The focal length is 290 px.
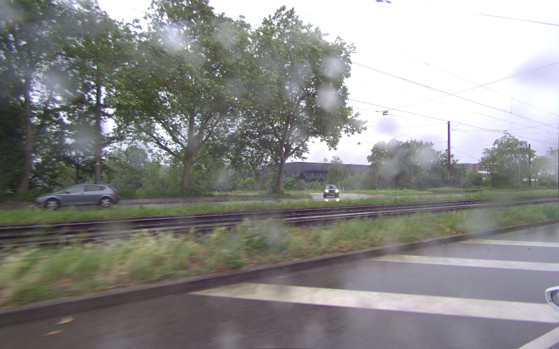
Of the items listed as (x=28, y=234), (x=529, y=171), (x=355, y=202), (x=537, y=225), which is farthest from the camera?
(x=529, y=171)

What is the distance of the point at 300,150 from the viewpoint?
41.8 meters

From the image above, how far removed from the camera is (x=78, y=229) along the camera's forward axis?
25.3 feet

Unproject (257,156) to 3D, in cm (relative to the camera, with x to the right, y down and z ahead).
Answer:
(-318, -249, 3710)

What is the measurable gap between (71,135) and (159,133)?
11.8 metres

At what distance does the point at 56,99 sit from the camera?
75.6ft

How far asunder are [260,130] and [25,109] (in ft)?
63.1

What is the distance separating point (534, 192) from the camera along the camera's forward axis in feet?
104

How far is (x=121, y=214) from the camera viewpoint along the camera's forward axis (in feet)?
34.0

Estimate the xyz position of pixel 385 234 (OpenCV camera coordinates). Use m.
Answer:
(2.32, 1.24, 6.40)

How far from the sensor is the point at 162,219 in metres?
10.3

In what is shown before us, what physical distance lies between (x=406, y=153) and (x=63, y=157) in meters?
63.3

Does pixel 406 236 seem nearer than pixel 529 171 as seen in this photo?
Yes

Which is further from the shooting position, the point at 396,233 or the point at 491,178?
the point at 491,178

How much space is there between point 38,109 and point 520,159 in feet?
296

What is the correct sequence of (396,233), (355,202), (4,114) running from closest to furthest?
(396,233) → (355,202) → (4,114)

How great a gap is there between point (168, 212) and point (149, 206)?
860mm

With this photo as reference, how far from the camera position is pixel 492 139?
241 feet

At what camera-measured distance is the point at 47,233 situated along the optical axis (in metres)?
7.31

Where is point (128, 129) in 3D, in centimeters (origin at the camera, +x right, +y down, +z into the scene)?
(-1632, -480, 3060)

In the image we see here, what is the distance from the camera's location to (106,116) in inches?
1089

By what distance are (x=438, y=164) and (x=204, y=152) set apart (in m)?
54.8
